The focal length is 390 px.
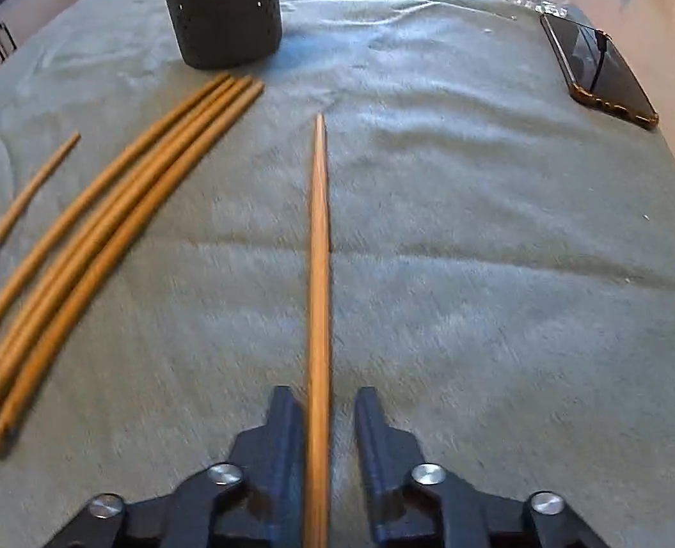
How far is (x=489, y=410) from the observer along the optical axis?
0.122 meters

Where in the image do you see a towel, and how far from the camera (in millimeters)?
(455,238), 159 millimeters

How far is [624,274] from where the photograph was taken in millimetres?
151

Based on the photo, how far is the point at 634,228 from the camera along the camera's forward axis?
0.541 feet

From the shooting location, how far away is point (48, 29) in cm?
34.1

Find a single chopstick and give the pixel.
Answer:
[27,193]

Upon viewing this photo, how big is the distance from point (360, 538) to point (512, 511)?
0.194 feet

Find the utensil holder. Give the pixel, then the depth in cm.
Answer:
(221, 2), 18.6 cm

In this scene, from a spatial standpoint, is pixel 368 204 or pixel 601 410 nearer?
pixel 601 410

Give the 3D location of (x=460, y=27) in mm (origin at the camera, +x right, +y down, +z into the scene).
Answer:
(101, -201, 263)

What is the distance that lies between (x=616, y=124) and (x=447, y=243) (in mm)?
186

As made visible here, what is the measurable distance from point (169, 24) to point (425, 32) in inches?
8.80

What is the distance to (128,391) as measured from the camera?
0.126 metres

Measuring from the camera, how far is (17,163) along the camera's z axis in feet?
0.649

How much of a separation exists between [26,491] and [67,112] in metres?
0.251

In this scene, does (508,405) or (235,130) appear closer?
(508,405)

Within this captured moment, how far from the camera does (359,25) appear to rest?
0.258 metres

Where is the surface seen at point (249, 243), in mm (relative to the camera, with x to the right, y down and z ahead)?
(-36, -12, 158)

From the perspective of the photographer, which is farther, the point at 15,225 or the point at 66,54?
the point at 66,54

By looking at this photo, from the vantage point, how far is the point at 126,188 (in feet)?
0.561

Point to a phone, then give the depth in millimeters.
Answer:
(599, 68), 235 millimeters
